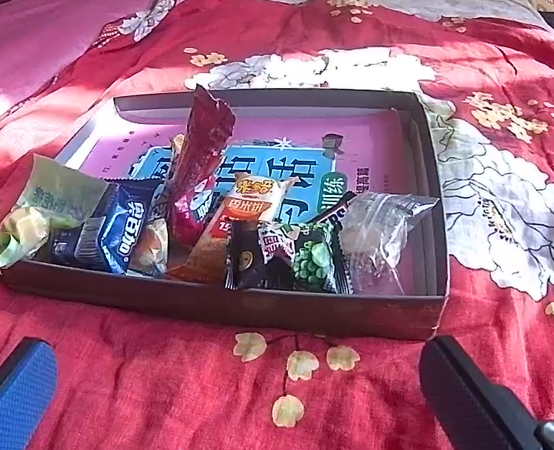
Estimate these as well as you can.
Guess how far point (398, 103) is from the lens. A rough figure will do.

373 mm

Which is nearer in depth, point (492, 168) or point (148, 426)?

point (148, 426)

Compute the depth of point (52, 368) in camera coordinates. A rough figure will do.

104 mm

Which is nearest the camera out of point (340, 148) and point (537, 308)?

point (537, 308)

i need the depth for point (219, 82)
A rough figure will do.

482 mm

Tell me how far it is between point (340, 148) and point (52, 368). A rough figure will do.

299 mm

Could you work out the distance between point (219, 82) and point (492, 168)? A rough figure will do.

311 mm

